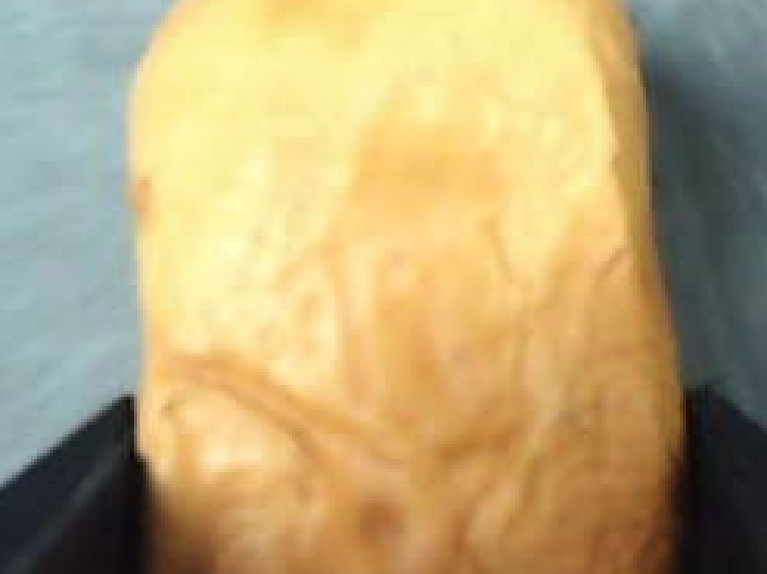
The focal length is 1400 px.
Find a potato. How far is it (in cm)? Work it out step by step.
Position in the image: (402, 361)
Endpoints: (137, 410), (678, 361)
Size in the image = sqrt((678 - 137)^2 + (410 - 361)^2) = 543 px
True size ≈ 4.3 cm
Depth = focal length * true size / size in the image = 1400 * 4.3 / 543 = 11.1 cm
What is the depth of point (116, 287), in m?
0.171
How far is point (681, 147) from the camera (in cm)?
17.3
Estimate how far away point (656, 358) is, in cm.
11.1
